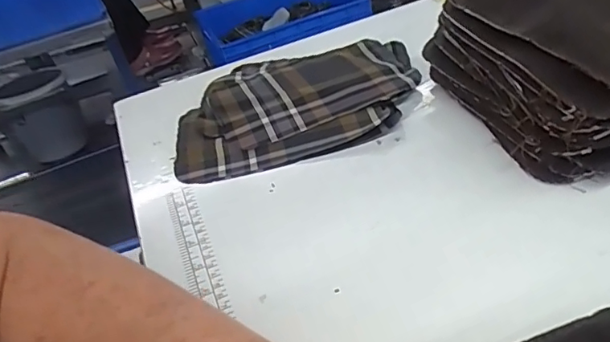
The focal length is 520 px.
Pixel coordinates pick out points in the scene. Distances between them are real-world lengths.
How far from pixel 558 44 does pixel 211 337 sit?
0.284m

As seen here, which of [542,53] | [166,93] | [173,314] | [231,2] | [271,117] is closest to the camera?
[173,314]

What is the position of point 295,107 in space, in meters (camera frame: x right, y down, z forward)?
(-0.009, -0.060, 0.485)

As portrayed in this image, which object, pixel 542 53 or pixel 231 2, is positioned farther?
pixel 231 2

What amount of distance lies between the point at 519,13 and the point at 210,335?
0.324 m

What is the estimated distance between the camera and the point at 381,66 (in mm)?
521

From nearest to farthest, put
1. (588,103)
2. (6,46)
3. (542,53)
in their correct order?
1. (588,103)
2. (542,53)
3. (6,46)

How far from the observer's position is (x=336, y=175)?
1.367ft

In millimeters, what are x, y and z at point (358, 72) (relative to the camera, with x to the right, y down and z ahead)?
(52, -97, 512)

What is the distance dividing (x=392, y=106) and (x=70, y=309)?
319mm

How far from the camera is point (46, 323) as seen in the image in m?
0.250

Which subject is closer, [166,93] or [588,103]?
[588,103]

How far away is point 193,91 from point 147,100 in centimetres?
5.5

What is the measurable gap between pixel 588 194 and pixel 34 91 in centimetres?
186.1

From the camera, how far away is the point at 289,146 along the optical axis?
0.455 m

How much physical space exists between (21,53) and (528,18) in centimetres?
114.1

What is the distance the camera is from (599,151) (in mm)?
340

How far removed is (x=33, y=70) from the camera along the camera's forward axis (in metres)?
1.894

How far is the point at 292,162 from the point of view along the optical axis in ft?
1.452

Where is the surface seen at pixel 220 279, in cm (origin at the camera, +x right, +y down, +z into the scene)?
(-5.8, 7.4, 35.7)

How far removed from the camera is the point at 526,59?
36.4cm

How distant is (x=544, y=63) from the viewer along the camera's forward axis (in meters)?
0.348

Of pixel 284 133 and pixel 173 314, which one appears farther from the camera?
pixel 284 133
